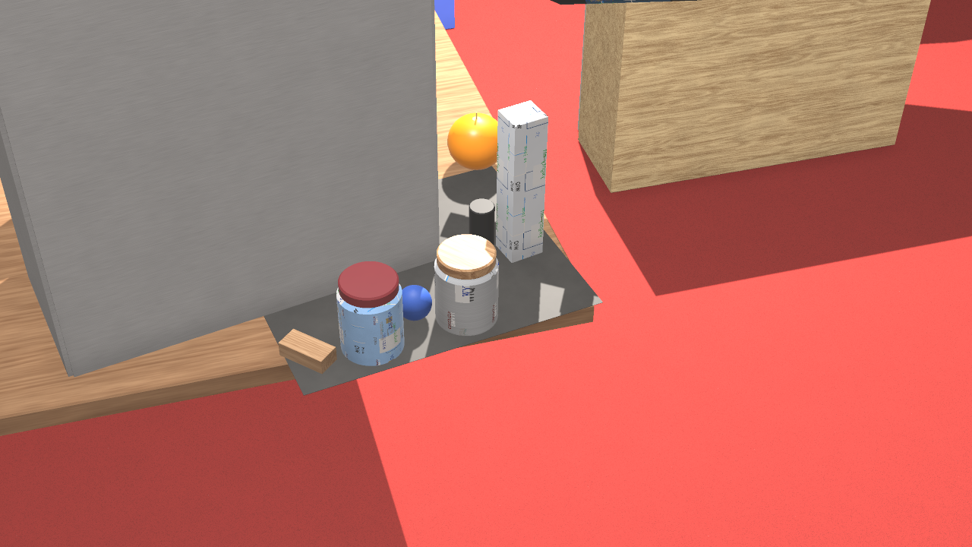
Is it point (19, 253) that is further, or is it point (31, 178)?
point (19, 253)

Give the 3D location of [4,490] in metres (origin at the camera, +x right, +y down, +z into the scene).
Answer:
(-0.796, 0.359, 2.140)

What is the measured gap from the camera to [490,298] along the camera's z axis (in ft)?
4.93

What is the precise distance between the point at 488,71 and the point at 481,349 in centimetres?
99.8

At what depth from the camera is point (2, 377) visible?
1474mm

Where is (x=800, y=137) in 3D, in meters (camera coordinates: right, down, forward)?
(0.690, -0.300, 2.843)

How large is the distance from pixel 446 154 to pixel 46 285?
62.8cm

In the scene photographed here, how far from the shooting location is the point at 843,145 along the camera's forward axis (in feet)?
9.50

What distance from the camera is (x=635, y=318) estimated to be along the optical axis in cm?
247.9

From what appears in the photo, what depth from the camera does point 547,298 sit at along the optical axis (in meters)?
1.59

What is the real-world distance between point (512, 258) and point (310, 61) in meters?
0.39

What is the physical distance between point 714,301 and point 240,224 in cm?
128.6

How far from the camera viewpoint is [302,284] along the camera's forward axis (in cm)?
155.8

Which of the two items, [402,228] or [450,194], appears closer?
[402,228]

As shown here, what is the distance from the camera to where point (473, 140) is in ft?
5.72

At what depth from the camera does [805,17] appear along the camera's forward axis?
2.64m
